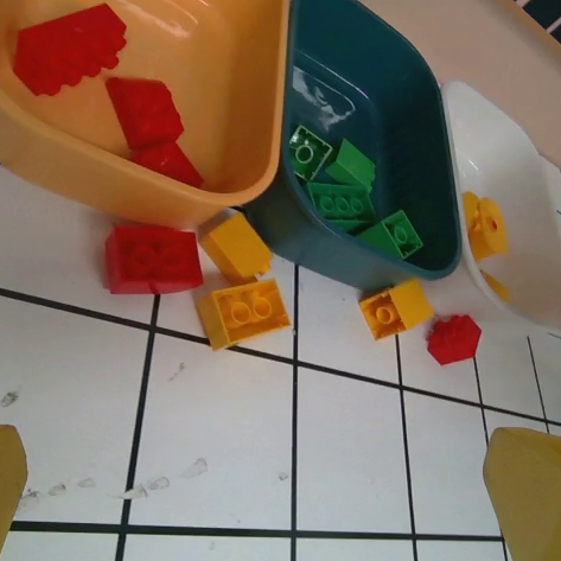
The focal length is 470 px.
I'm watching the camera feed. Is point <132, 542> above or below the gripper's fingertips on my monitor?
below

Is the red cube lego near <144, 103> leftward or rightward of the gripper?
left

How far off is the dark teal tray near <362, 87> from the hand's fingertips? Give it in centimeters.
43

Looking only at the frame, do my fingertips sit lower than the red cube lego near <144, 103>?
yes

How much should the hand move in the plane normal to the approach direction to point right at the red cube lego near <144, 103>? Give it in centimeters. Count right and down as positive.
(-7, -4)

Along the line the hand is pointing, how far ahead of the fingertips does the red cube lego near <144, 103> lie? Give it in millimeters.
235

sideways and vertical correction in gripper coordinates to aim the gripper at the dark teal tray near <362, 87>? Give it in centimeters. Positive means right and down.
(11, -4)

